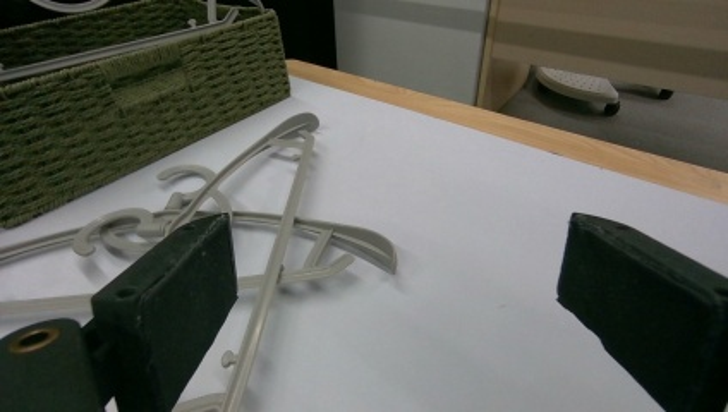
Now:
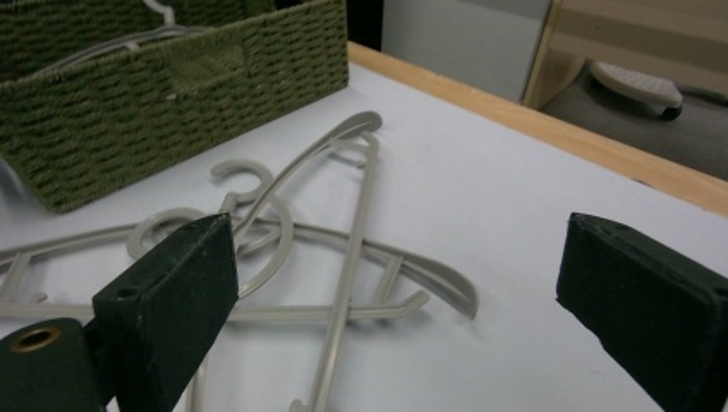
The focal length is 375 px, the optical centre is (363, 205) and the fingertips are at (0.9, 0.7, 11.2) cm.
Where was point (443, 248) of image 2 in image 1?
[371, 219]
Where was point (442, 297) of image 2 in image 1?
[367, 260]
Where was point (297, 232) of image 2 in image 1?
[237, 219]
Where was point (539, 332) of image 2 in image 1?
[454, 279]
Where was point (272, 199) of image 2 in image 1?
[214, 195]
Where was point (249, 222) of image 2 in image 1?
[190, 214]
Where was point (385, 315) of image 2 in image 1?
[312, 276]
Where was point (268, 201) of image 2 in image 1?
[210, 196]
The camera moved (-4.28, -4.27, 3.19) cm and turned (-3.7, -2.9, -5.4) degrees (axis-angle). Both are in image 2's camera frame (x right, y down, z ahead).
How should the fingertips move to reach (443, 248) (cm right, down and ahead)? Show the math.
In image 1: (371, 219)
Lens distortion: small
Corrected for the turn = (371, 219) rotated by (3.7, 2.9, 5.4) degrees = (390, 196)
Parallax in x = 390 - 443 = -53 px
Pixels from centre = 390 - 363 = 27 px
Depth = (focal length * move right - pixels from centre * move ahead) / parallax = (375 * (-4.28) - 27 * 3.19) / (-53) = (-1605 - 86.13) / (-53) = -1691.13 / (-53) = 31.9 cm
Right of the camera = (x - centre x) * depth / focal length = (443 - 363) * 31.9 / 375 = 6.8 cm
Down from the camera = (y - centre y) * depth / focal length = (248 - 205) * 31.9 / 375 = 3.7 cm
Offset = (right, down, depth) - fingertips = (6.8, 3.7, 31.9) - (0.9, 0.7, 11.2) = (5.9, 3.0, 20.7) cm
Would the fingertips close on that exact spot? no
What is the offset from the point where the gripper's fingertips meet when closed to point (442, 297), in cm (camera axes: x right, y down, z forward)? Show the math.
In image 1: (367, 260)
Lens distortion: small
Corrected for the turn = (367, 260) rotated by (3.7, 2.9, 5.4) degrees = (382, 237)
Parallax in x = 382 - 442 = -60 px
Pixels from centre = 382 - 363 = 19 px
Depth = (focal length * move right - pixels from centre * move ahead) / parallax = (375 * (-4.28) - 19 * 3.19) / (-60) = (-1605 - 60.61) / (-60) = -1665.61 / (-60) = 27.8 cm
Right of the camera = (x - centre x) * depth / focal length = (442 - 363) * 27.8 / 375 = 5.9 cm
Down from the camera = (y - centre y) * depth / focal length = (297 - 205) * 27.8 / 375 = 6.8 cm
Offset = (right, down, depth) - fingertips = (5.9, 6.8, 27.8) - (0.9, 0.7, 11.2) = (5.0, 6.1, 16.6) cm
Would the fingertips close on that exact spot? no
